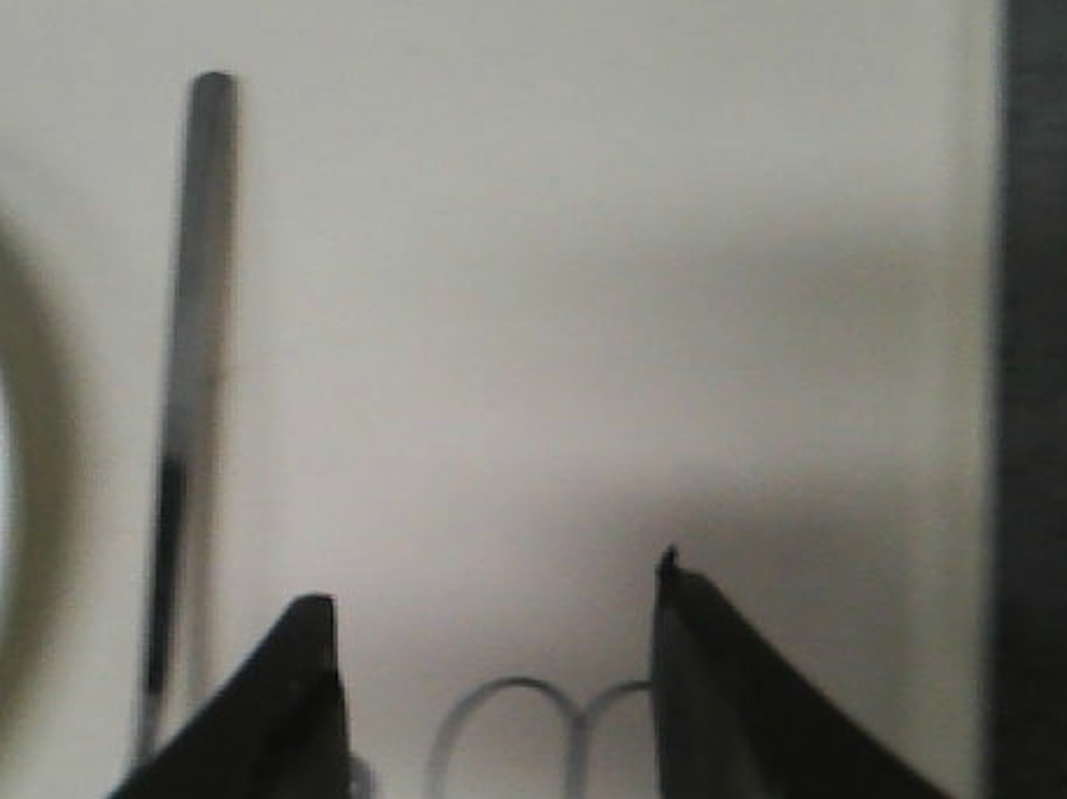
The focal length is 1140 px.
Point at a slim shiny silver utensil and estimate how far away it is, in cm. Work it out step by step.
Position in the image: (208, 201)
Opposite edges: (160, 732), (218, 73)
Span in pixels = √((218 - 160)² + (732 - 73)²) = 662 px
Real span ≈ 12.9 cm
Depth = focal length × real span / span in pixels = 1140 × 12.9 / 662 = 22.2 cm
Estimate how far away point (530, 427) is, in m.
0.211
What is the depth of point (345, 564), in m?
0.211
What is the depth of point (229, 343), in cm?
22.4
